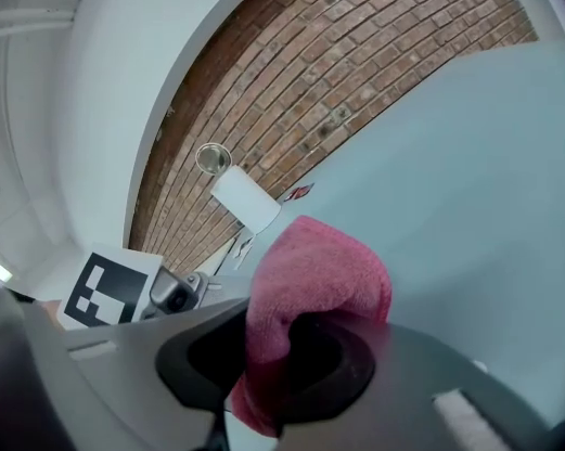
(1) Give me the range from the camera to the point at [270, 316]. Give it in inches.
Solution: 3.1 in
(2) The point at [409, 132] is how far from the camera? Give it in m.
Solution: 0.264 m
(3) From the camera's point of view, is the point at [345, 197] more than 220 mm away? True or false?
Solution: true
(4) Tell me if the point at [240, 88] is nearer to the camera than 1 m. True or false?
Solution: true
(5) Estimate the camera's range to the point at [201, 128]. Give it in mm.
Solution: 617 mm
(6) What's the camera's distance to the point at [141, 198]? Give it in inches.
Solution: 36.9 in
